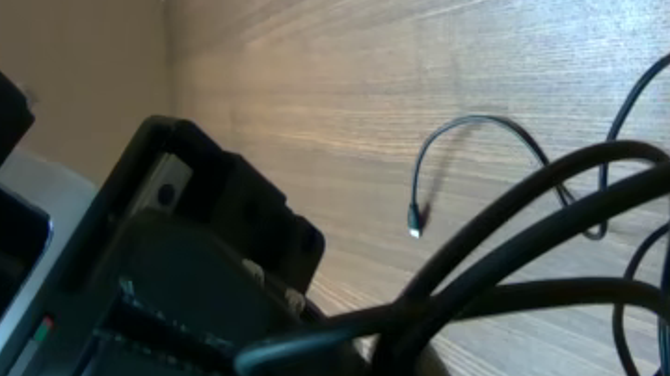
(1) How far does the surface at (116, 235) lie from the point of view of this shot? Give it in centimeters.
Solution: 15.1 cm
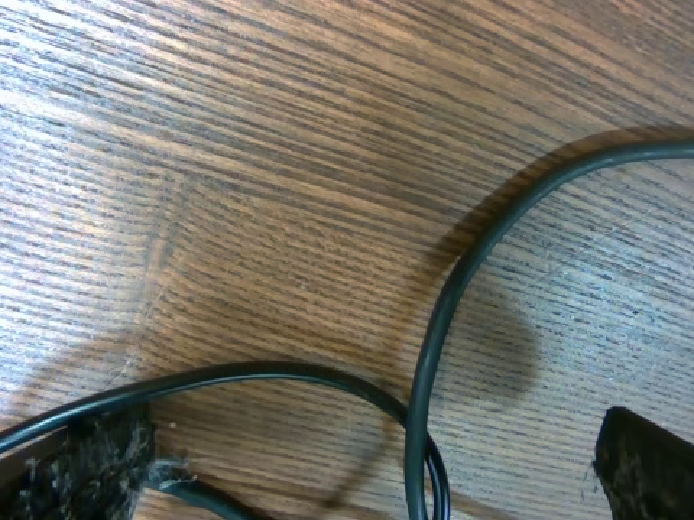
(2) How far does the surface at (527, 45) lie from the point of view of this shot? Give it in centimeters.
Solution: 8.3 cm
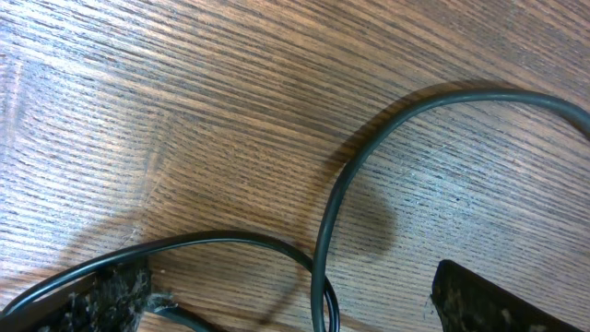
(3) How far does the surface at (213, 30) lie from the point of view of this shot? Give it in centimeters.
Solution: 7.9 cm
